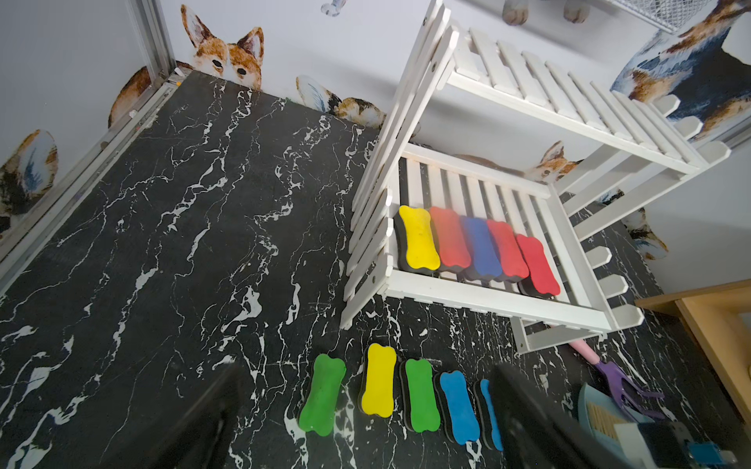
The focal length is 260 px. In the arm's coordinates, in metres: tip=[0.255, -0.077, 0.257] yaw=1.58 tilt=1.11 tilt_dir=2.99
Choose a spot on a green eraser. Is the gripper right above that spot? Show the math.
Green eraser: at (317, 416)
Where the gripper would land: (296, 410)
Offset right in the picture ≈ 0.020 m
Offset up in the picture ≈ -0.005 m
Picture right, in the arm's axes = (cos(yaw), sin(yaw)) = (cos(1.58), sin(1.58)) = (-0.009, 1.000)
Picture up, in the arm's axes = (-sin(yaw), cos(yaw)) = (-1.000, -0.009)
Move = offset right × picture right + offset up × picture up = 0.020 × (-0.009, 1.000) + (-0.005) × (-1.000, -0.009) = (0.005, 0.020) m
Target = tip + move = (0.255, -0.077) + (0.005, 0.020) = (0.260, -0.057) m
Distance to move = √(0.005² + 0.020²) = 0.021 m
Lined up (within 0.02 m)? 0.021 ≥ 0.02, so no
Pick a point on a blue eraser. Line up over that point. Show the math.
Blue eraser: at (486, 269)
Where the gripper would land: (296, 410)
Offset right in the picture ≈ 0.161 m
Offset up in the picture ≈ 0.112 m
Picture right, in the arm's axes = (cos(yaw), sin(yaw)) = (cos(1.58), sin(1.58)) = (-0.009, 1.000)
Picture up, in the arm's axes = (-sin(yaw), cos(yaw)) = (-1.000, -0.009)
Move = offset right × picture right + offset up × picture up = 0.161 × (-0.009, 1.000) + 0.112 × (-1.000, -0.009) = (-0.113, 0.160) m
Target = tip + move = (0.255, -0.077) + (-0.113, 0.160) = (0.142, 0.083) m
Distance to move = √((-0.113)² + 0.160²) = 0.196 m
Lined up already (within 0.02 m)? 0.196 ≥ 0.02, so no
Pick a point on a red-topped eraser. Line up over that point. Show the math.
Red-topped eraser: at (514, 267)
Where the gripper would land: (296, 410)
Offset right in the picture ≈ 0.201 m
Offset up in the picture ≈ 0.119 m
Picture right, in the arm's axes = (cos(yaw), sin(yaw)) = (cos(1.58), sin(1.58)) = (-0.009, 1.000)
Picture up, in the arm's axes = (-sin(yaw), cos(yaw)) = (-1.000, -0.009)
Move = offset right × picture right + offset up × picture up = 0.201 × (-0.009, 1.000) + 0.119 × (-1.000, -0.009) = (-0.121, 0.200) m
Target = tip + move = (0.255, -0.077) + (-0.121, 0.200) = (0.134, 0.123) m
Distance to move = √((-0.121)² + 0.200²) = 0.234 m
Lined up already (within 0.02 m)? 0.234 ≥ 0.02, so no
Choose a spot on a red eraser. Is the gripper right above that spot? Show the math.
Red eraser: at (541, 274)
Where the gripper would land: (296, 410)
Offset right in the picture ≈ 0.235 m
Offset up in the picture ≈ 0.117 m
Picture right, in the arm's axes = (cos(yaw), sin(yaw)) = (cos(1.58), sin(1.58)) = (-0.009, 1.000)
Picture up, in the arm's axes = (-sin(yaw), cos(yaw)) = (-1.000, -0.009)
Move = offset right × picture right + offset up × picture up = 0.235 × (-0.009, 1.000) + 0.117 × (-1.000, -0.009) = (-0.119, 0.234) m
Target = tip + move = (0.255, -0.077) + (-0.119, 0.234) = (0.136, 0.157) m
Distance to move = √((-0.119)² + 0.234²) = 0.263 m
Lined up (within 0.02 m)? 0.263 ≥ 0.02, so no
